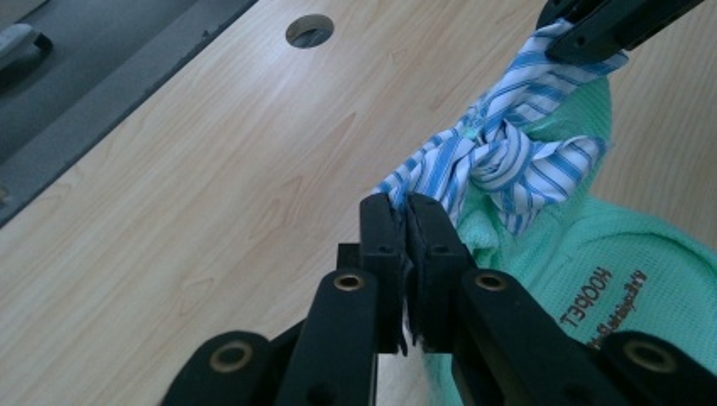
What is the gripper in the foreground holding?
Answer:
It is holding one end of a blue and white striped piece of fabric.
From the camera's point of view, is the knot at (499,156) or the spot at (31,188) farther away?
Answer:
the spot at (31,188)
Estimate how far from the lens the spot at (291,129) is. (Unit: centimeters)
Answer:
30.9 cm
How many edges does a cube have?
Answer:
A cube has twelve edges.
Please report the distance between the lens and the spot at (26,51). (Unit: centimeters)
Answer:
126.1 cm
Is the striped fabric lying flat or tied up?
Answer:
The striped fabric is tied up in a knot.
hey which is further back, the spot at (251,66) or the spot at (144,383)
Answer:
the spot at (251,66)
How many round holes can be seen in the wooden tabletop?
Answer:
There is one round hole in the tabletop.
